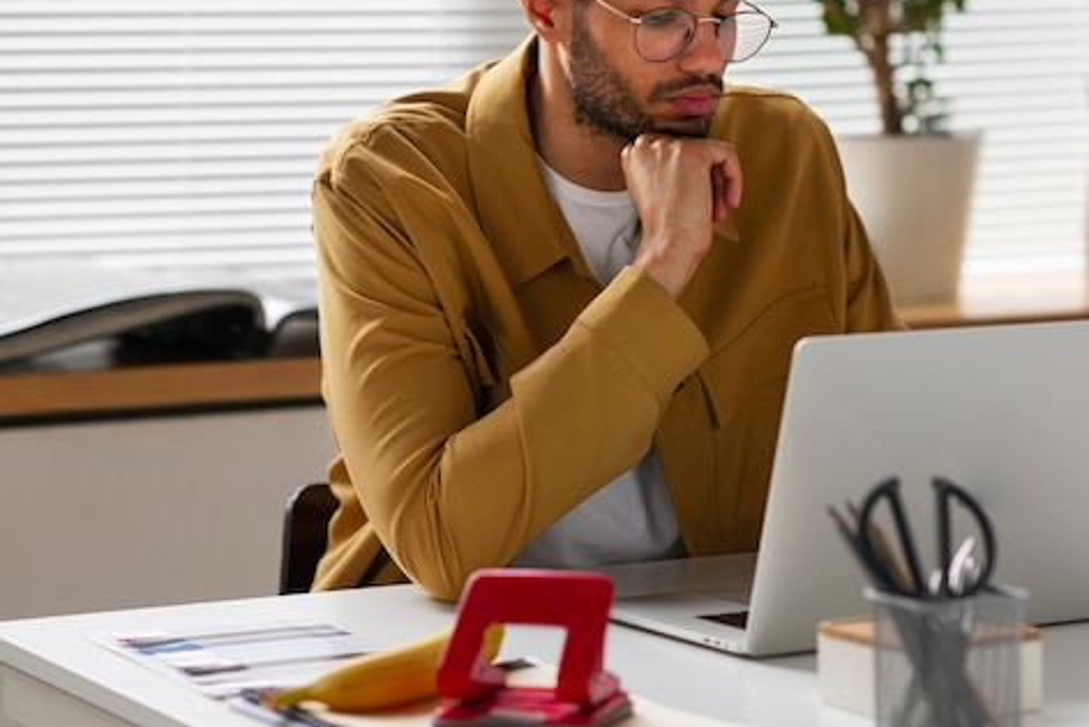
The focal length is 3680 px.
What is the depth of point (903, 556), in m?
2.583
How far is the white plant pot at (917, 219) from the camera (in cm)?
484.2
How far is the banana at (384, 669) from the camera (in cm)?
269.1
